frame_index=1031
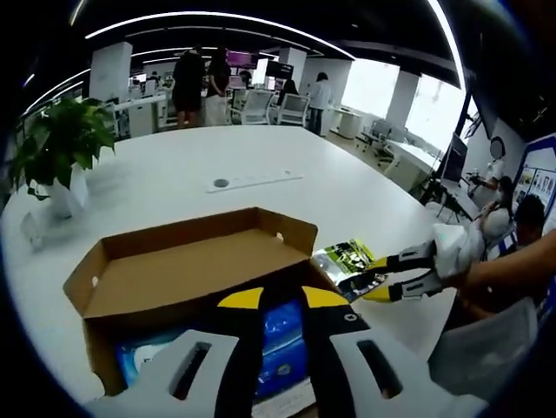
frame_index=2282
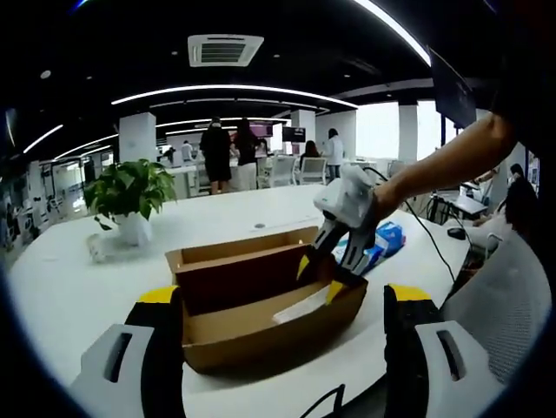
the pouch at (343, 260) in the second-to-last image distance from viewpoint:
0.33 metres.
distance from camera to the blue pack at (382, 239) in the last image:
0.47 metres.
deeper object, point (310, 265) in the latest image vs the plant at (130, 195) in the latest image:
The plant at (130, 195) in the latest image.
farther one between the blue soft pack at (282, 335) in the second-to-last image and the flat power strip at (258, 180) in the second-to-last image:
The flat power strip.
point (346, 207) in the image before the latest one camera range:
0.48 metres.
